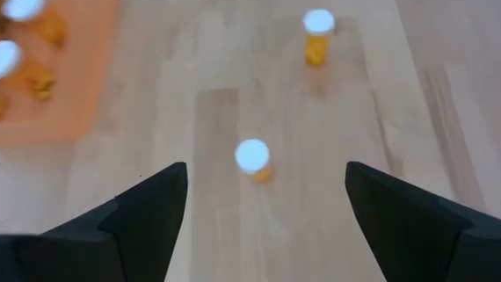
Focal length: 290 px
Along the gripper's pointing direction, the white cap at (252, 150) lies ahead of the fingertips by 11cm.
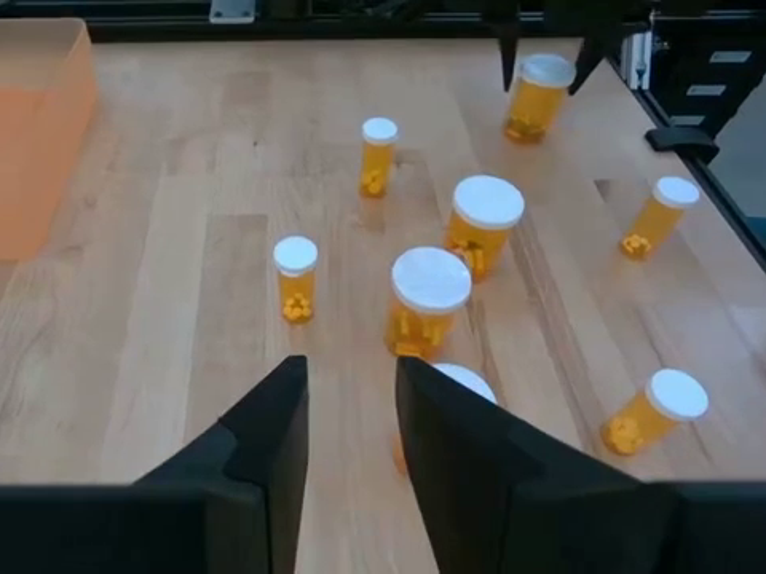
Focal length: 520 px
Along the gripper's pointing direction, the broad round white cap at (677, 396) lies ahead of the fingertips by 13cm.
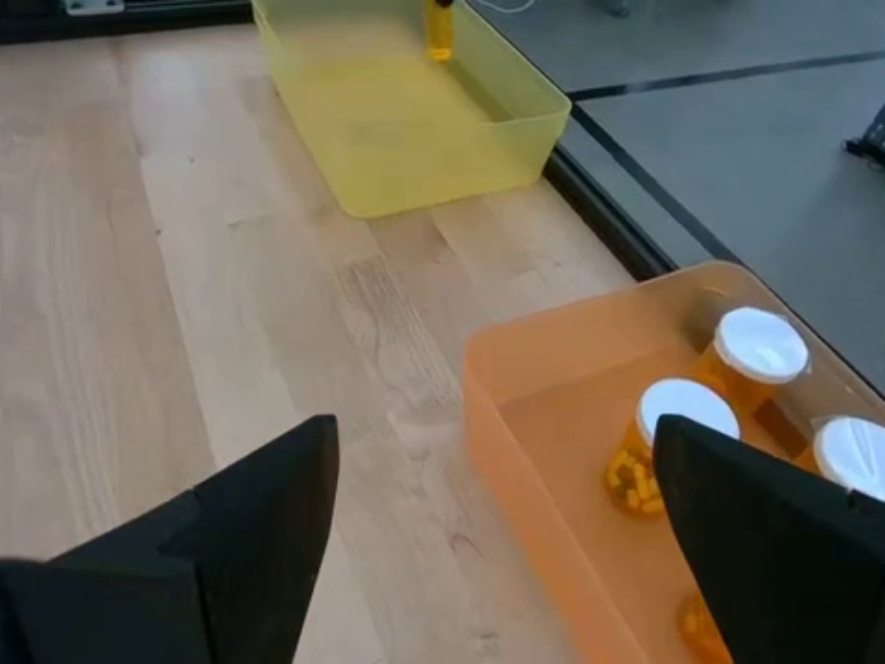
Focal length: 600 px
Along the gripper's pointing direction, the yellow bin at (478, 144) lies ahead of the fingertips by 35cm.
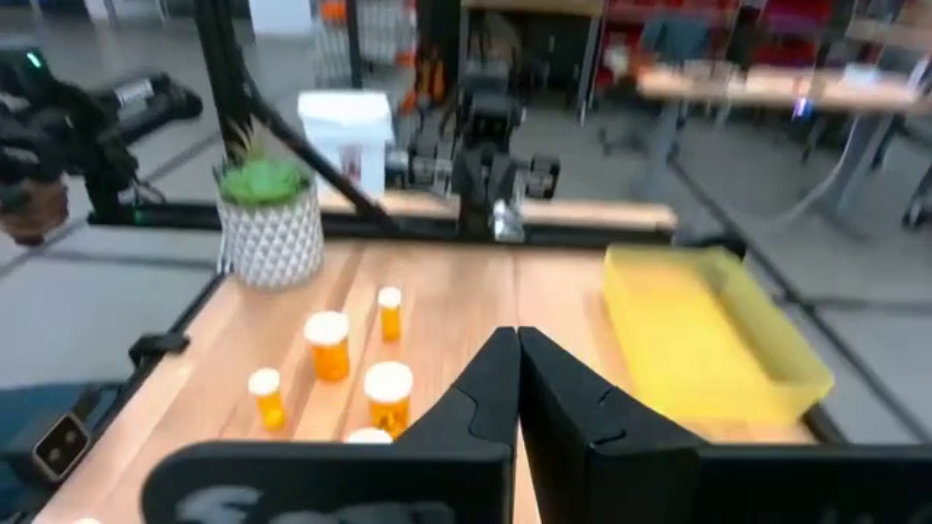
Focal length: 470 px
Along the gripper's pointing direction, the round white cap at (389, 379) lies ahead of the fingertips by 28cm.
